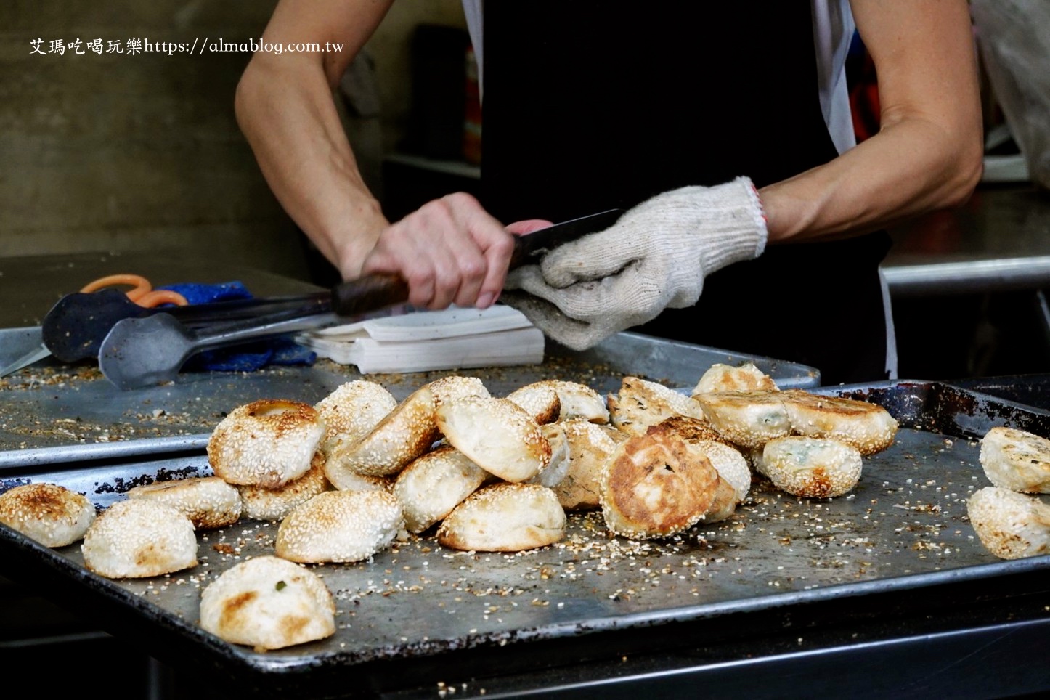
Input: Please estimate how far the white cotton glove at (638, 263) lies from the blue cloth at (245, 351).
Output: 0.34 meters
